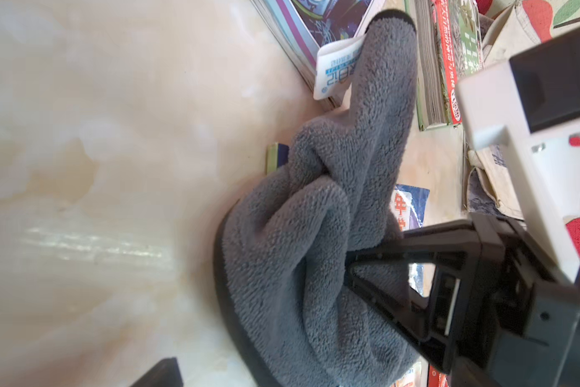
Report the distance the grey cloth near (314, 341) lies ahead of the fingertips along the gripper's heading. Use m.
0.038 m

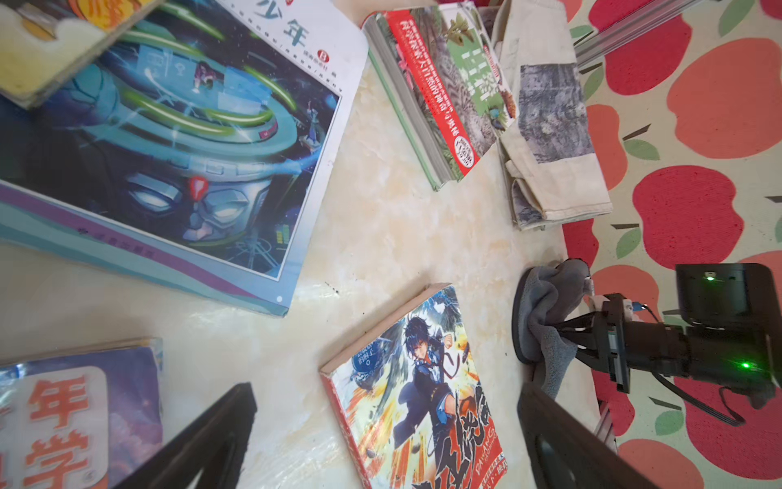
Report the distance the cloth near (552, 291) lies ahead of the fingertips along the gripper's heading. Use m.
0.269 m

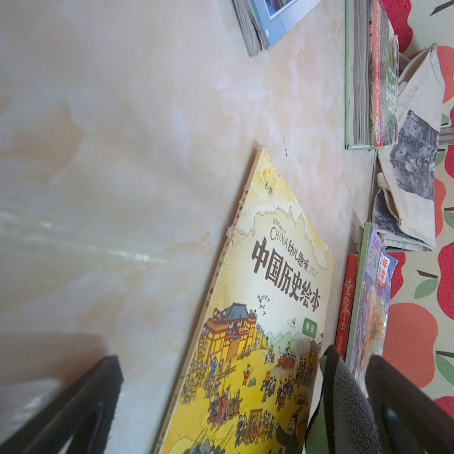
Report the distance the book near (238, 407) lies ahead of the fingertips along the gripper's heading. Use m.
0.031 m

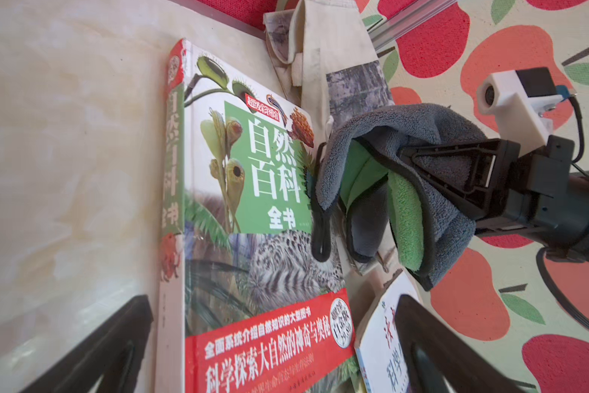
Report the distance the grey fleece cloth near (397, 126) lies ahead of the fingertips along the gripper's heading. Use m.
0.145 m

